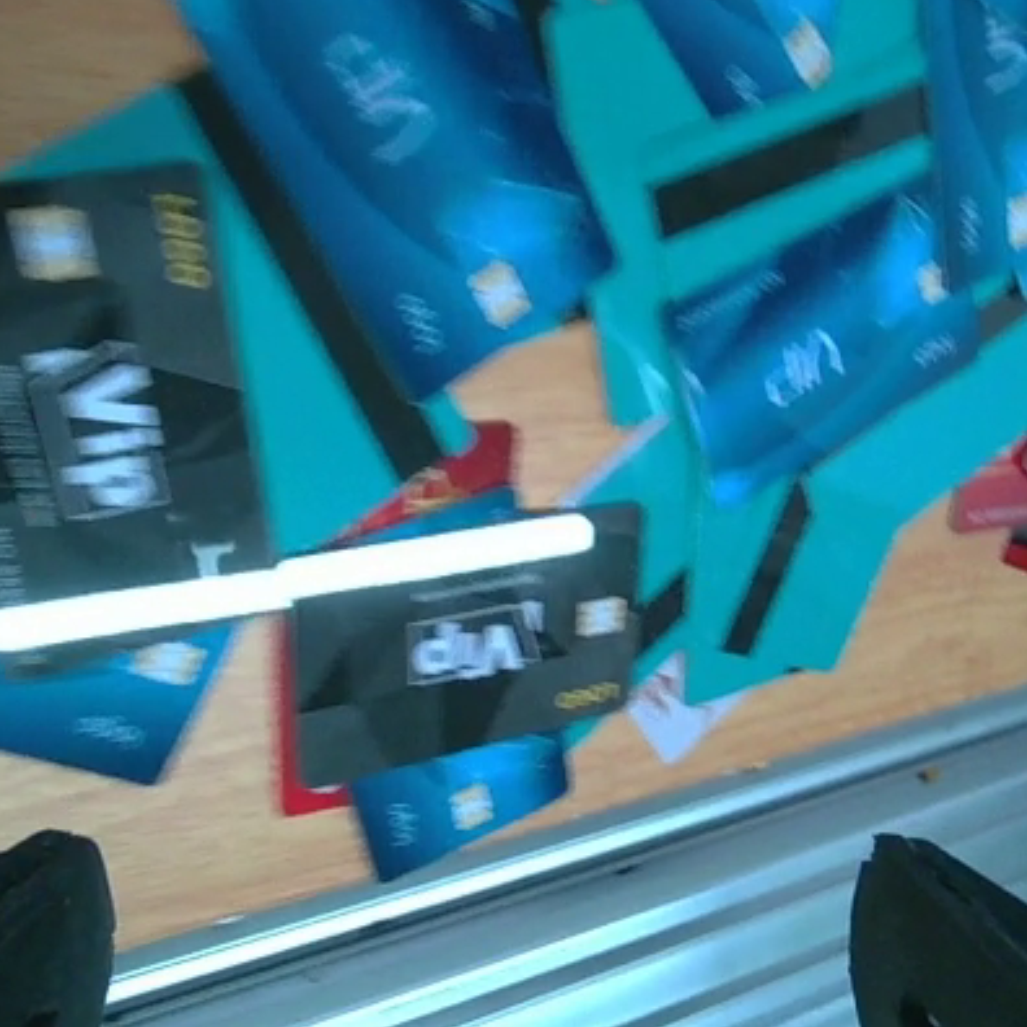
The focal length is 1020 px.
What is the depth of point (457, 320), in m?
0.199
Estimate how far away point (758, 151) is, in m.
0.215
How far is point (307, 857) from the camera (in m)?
0.227
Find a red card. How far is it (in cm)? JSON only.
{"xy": [486, 468], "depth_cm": 21.4}
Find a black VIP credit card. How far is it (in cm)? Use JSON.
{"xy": [434, 667], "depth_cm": 22.3}
